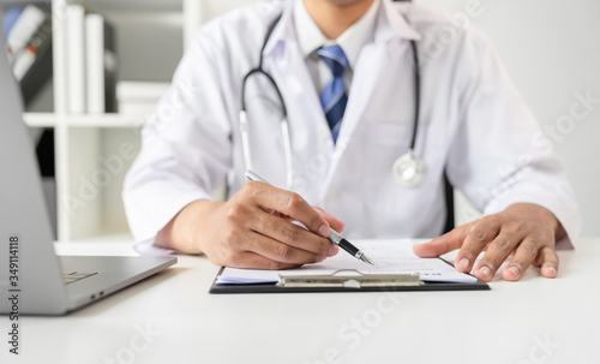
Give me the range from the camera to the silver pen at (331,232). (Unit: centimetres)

The depth is 68 centimetres.

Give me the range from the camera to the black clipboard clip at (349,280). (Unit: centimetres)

The depth is 61 centimetres.

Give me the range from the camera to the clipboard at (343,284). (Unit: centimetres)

The depth is 61 centimetres.

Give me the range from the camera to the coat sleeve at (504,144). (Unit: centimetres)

The depth is 102 centimetres.

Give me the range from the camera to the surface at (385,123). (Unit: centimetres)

The depth is 105 centimetres.

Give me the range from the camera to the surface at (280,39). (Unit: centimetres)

The depth is 105 centimetres.

